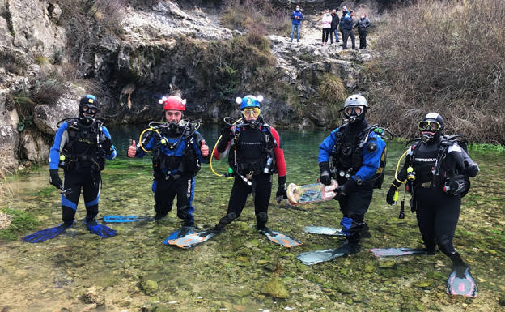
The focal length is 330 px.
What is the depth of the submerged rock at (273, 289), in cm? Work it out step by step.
Edges: (260, 291), (288, 291)
True size ≈ 30.4 cm
Apparent size = 288 - 260 = 28 px
Distance from the camera = focal length * true size / apparent size = 330 * 30.4 / 28 = 358.3 cm
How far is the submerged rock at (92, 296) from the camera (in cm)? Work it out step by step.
Edges: (79, 297), (105, 297)
True size ≈ 25.5 cm
Apparent size = 105 - 79 = 26 px
Distance from the camera = focal length * true size / apparent size = 330 * 25.5 / 26 = 323.7 cm
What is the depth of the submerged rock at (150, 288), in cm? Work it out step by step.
Edges: (140, 285), (157, 285)
True size ≈ 19.7 cm
Apparent size = 157 - 140 = 17 px
Distance from the camera = focal length * true size / apparent size = 330 * 19.7 / 17 = 382.4 cm
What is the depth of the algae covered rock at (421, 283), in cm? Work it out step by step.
Edges: (413, 286), (433, 280)
True size ≈ 24.1 cm
Apparent size = sqrt((433 - 413)^2 + (286 - 280)^2) = 21 px
Distance from the camera = focal length * true size / apparent size = 330 * 24.1 / 21 = 378.7 cm
